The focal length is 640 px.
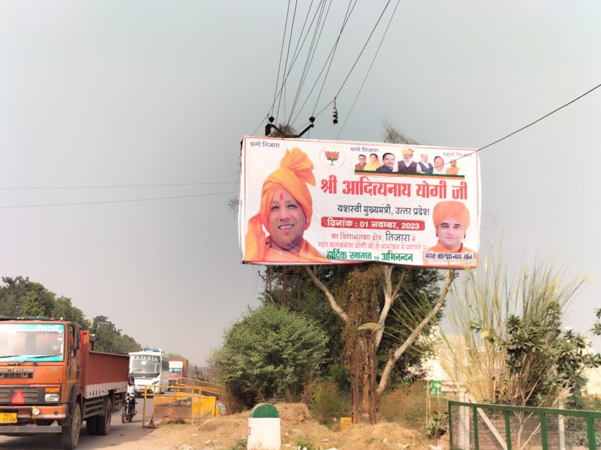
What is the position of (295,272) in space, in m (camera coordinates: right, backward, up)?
(-0.25, -31.48, -2.34)

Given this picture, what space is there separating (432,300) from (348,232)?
8.42 meters

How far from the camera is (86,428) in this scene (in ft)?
61.3

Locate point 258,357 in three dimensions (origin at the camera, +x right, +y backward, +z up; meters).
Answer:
(-1.58, -23.92, -5.01)

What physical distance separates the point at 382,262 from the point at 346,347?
3660 millimetres

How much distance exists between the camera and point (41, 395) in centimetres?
1348

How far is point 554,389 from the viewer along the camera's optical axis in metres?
12.2

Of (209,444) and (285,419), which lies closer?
(209,444)

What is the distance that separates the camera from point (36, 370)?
1360 cm

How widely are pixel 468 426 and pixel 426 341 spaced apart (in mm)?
2369

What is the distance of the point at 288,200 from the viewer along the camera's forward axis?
2480 centimetres

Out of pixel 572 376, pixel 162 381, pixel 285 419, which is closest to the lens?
pixel 572 376

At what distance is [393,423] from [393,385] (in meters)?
12.7

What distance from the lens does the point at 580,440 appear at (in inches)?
333

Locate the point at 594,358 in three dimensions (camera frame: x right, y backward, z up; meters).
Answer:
(5.60, -12.09, -2.54)

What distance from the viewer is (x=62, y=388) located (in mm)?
13641

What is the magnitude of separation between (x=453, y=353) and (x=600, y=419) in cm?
508

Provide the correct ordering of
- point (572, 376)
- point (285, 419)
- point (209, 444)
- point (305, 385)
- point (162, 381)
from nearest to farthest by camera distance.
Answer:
point (572, 376) < point (209, 444) < point (285, 419) < point (305, 385) < point (162, 381)

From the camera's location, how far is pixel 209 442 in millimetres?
16156

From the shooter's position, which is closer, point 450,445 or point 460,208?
point 450,445

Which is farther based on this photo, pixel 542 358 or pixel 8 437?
pixel 8 437

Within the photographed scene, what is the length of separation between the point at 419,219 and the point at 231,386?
9926mm

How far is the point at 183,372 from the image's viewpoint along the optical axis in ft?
201
